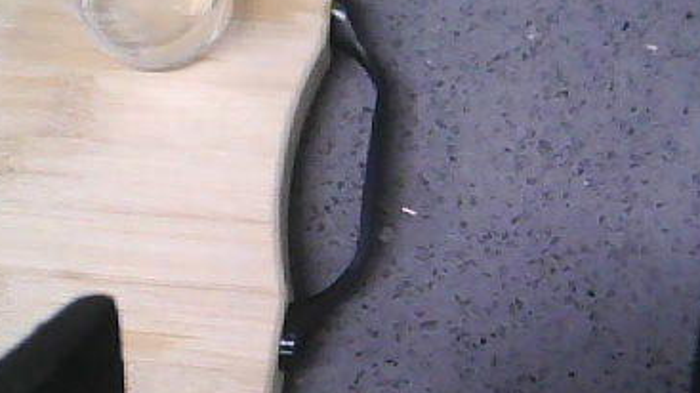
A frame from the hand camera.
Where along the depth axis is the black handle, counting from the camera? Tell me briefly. 25 centimetres, roughly.
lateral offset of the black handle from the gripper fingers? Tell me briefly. Around 3 centimetres to the left.
